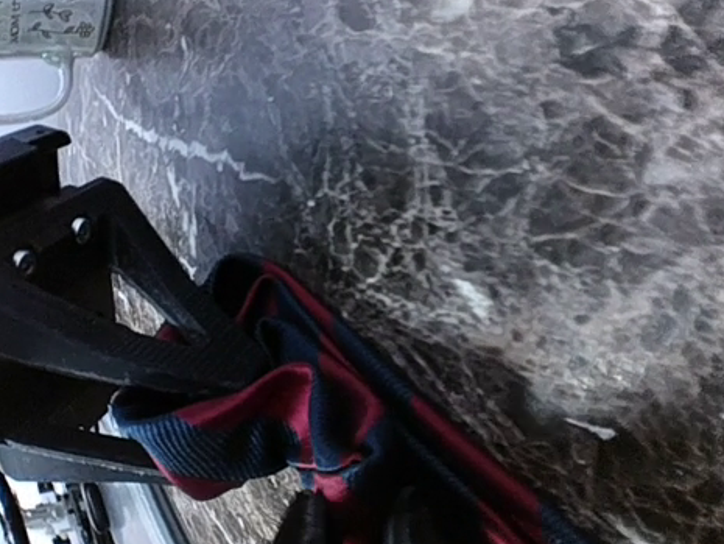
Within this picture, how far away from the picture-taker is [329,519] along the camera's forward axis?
84 millimetres

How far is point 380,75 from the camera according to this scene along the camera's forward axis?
100 millimetres

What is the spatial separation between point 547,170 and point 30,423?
147 mm

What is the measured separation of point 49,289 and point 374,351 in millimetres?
87

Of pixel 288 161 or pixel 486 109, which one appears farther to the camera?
pixel 288 161

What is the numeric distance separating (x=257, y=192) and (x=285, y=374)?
2.29 inches

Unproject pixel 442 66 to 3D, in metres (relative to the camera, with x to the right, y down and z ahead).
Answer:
(0.014, -0.035, 0.087)

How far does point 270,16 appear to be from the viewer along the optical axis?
13.0 centimetres

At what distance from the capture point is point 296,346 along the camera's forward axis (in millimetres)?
122

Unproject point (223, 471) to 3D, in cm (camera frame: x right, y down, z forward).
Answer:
(-3.1, 4.5, 11.3)

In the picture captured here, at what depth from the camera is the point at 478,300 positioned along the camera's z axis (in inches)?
3.49

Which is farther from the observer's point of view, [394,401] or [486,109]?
[394,401]

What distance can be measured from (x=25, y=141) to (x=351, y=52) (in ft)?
0.339

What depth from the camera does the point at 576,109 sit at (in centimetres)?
6.8

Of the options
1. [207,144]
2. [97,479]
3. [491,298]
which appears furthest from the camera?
[207,144]

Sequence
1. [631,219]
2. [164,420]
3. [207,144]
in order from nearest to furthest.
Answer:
[631,219]
[164,420]
[207,144]

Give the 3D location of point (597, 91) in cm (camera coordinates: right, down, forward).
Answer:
(3.2, -2.4, 6.5)

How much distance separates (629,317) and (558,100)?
3.2 centimetres

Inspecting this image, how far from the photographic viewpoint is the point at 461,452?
0.091m

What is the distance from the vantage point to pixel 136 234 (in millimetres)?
138

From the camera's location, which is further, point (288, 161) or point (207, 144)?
point (207, 144)

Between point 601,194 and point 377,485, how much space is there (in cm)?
5.9

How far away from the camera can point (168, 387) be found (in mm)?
110
